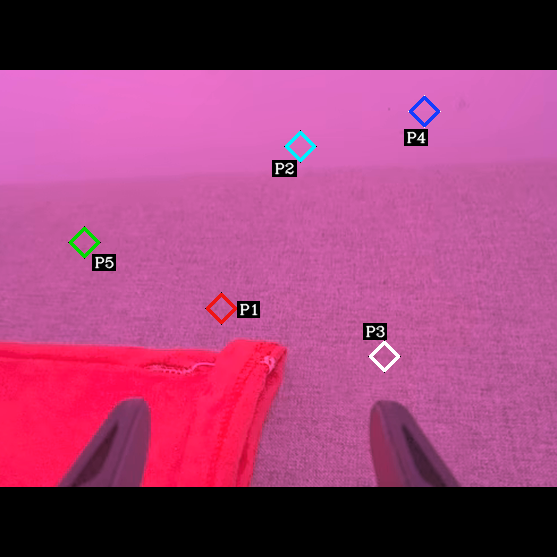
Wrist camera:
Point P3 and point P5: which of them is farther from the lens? Point P5.
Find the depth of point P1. About 271 mm.
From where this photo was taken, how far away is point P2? About 586 mm.
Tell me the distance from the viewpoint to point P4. About 559 mm.
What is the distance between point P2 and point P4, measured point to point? About 123 mm.
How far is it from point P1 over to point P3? About 81 mm.
